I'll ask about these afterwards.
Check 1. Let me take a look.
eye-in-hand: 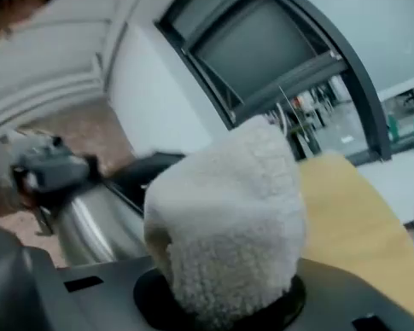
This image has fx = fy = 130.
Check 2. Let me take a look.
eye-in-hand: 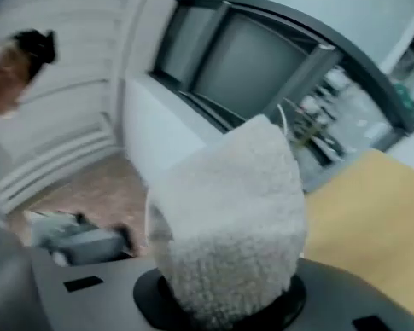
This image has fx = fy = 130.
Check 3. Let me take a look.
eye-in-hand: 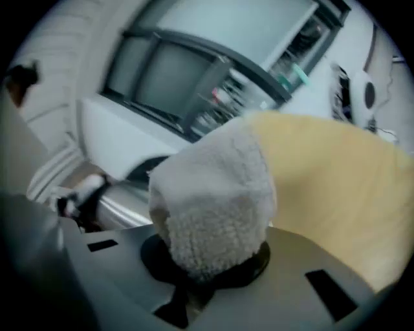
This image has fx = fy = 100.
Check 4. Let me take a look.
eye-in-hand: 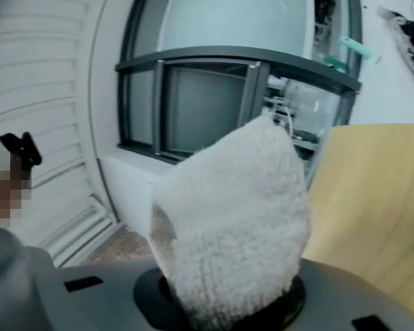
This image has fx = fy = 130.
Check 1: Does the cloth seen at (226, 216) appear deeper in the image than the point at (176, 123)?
nope

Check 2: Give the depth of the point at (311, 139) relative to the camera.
Its depth is about 1288mm.

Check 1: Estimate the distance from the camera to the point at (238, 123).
About 954mm from the camera.

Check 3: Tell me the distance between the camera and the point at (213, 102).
It's about 857mm away.

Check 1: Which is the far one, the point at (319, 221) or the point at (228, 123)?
The point at (228, 123), by depth.

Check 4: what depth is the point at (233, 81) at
About 973mm from the camera.

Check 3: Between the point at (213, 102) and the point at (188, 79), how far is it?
About 408mm, straight-line.

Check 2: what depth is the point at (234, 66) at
Close to 946mm.

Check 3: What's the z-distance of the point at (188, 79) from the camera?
Roughly 849mm.

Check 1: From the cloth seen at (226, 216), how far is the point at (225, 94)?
About 1146mm apart.

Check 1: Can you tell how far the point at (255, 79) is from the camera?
917mm.

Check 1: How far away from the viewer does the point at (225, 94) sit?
1011mm.

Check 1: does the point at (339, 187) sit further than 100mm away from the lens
yep

